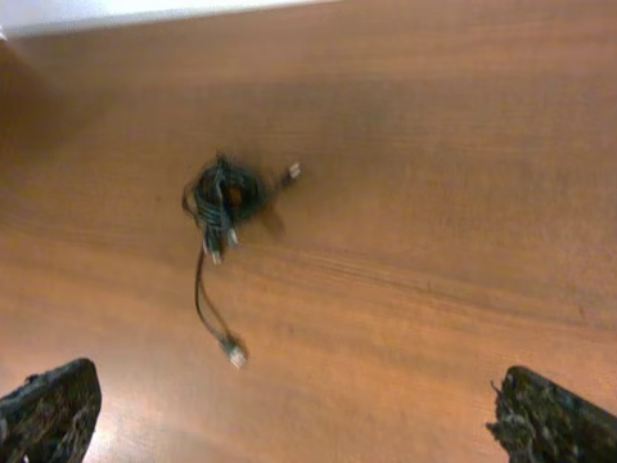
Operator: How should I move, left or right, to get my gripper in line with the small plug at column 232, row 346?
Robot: Left
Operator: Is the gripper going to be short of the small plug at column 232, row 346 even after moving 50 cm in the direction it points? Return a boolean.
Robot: False
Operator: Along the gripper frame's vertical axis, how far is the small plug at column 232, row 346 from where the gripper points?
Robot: Down 22.4 cm
